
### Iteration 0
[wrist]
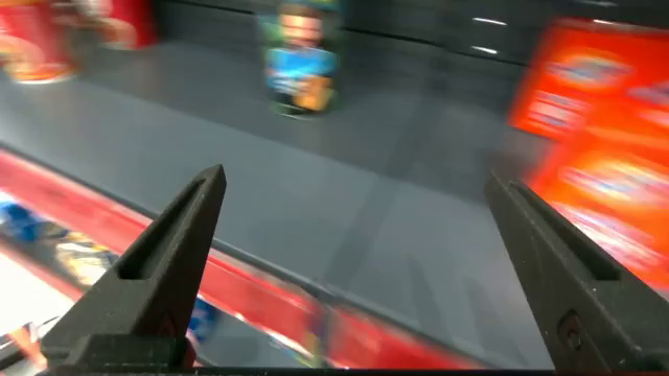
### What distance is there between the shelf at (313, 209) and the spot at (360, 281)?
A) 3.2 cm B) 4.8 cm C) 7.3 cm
C

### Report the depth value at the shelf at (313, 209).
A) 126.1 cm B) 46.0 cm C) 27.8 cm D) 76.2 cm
C

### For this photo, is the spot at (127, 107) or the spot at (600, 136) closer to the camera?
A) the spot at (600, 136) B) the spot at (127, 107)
A

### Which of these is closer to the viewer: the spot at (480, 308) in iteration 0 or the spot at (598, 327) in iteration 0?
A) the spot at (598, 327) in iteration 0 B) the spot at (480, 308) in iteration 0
A


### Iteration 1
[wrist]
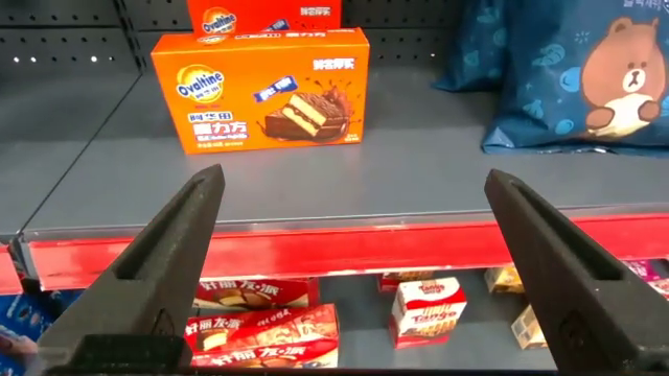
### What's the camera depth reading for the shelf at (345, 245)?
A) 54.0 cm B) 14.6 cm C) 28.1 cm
C

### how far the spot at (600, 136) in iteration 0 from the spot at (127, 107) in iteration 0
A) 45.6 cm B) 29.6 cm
A

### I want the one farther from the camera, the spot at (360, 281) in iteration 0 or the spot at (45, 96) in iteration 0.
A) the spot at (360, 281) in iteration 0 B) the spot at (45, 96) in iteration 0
B

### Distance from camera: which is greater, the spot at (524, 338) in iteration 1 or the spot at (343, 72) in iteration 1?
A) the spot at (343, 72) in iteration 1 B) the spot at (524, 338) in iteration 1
B

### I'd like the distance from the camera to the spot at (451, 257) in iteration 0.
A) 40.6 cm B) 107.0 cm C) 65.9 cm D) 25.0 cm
D

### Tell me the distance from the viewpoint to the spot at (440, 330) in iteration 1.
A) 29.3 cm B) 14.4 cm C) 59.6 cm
C

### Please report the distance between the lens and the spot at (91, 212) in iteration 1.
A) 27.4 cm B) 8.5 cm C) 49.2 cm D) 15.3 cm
A

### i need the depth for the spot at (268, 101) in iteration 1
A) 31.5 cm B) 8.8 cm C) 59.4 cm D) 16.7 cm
A

